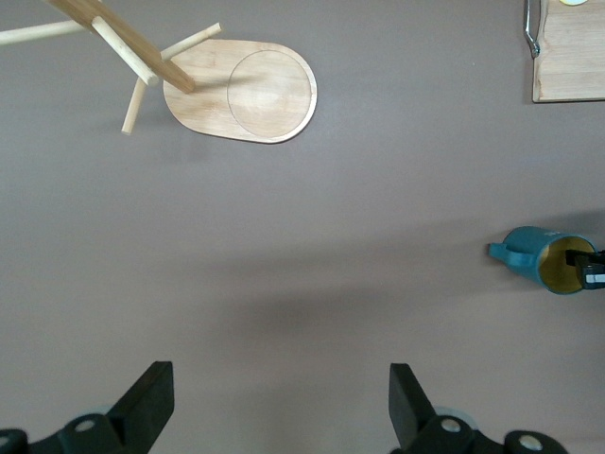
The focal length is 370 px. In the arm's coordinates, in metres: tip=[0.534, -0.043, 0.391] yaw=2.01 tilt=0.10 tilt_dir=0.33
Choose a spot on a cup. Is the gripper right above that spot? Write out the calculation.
Cup: at (532, 251)
Where the gripper would land: (301, 224)
Error right in the picture ~ 0.309 m
Error up in the picture ~ -0.031 m
Picture right, in the arm's axes = (cos(yaw), sin(yaw)) = (cos(2.01), sin(2.01)) = (-0.425, 0.905)
Picture up, in the arm's axes = (-sin(yaw), cos(yaw)) = (-0.905, -0.425)
Move = error right * picture right + error up * picture up = 0.309 * (-0.425, 0.905) + (-0.031) * (-0.905, -0.425) = (-0.103, 0.293) m
New position = tip + move = (0.534, -0.043) + (-0.103, 0.293) = (0.431, 0.250) m
Distance to move = sqrt((-0.103)**2 + 0.293**2) = 0.311 m
Lined up (within 0.02 m)? 0.311 >= 0.02, so no
